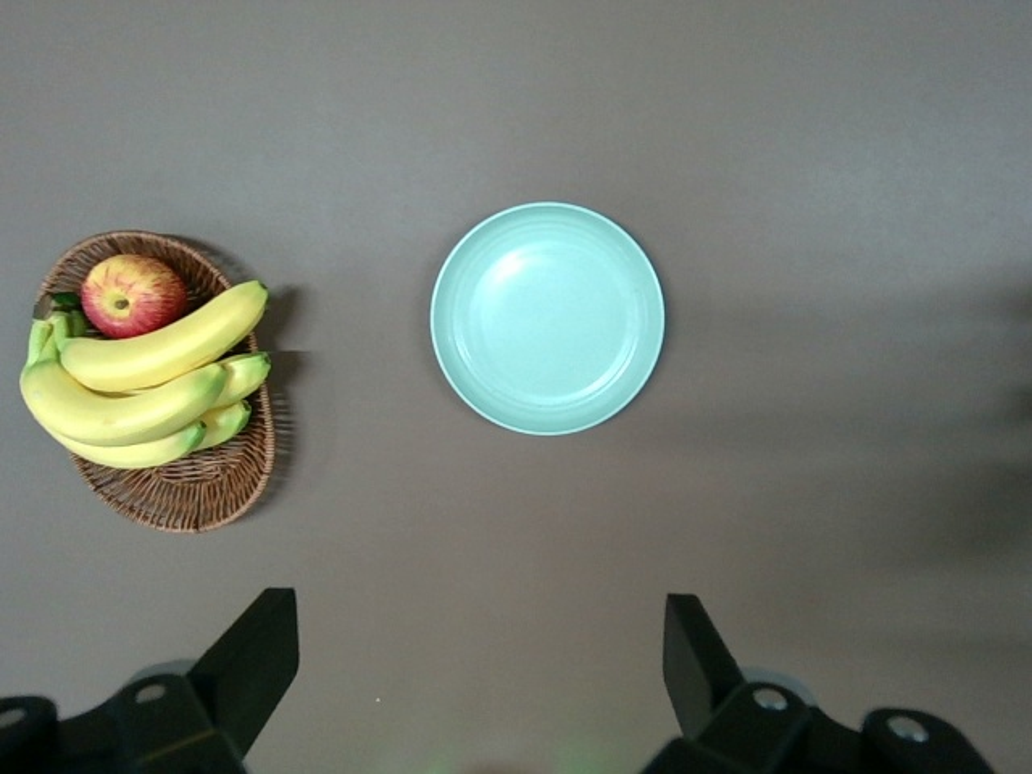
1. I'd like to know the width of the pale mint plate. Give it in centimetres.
20.0 centimeters
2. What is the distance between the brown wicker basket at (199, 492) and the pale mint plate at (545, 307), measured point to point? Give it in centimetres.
38.1 centimeters
